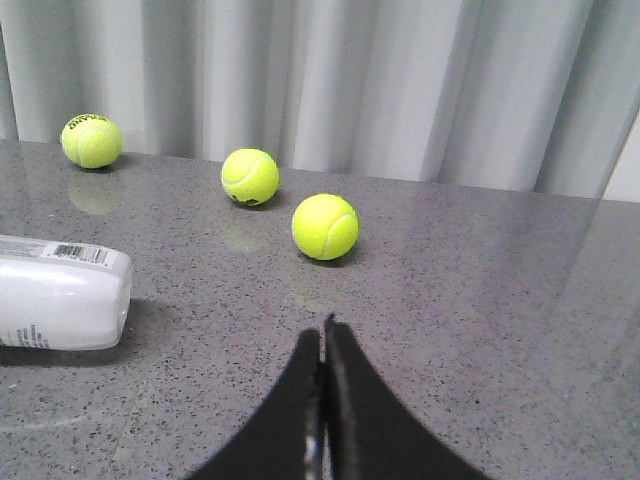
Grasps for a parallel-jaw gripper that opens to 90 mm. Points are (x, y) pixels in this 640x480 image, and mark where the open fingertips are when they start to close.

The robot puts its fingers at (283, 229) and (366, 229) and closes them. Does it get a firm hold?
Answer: Yes

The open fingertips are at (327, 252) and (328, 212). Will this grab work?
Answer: Yes

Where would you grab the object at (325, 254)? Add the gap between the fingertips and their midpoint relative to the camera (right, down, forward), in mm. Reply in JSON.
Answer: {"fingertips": [[285, 226], [365, 235]], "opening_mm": 79, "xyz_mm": [9, 2, 484]}

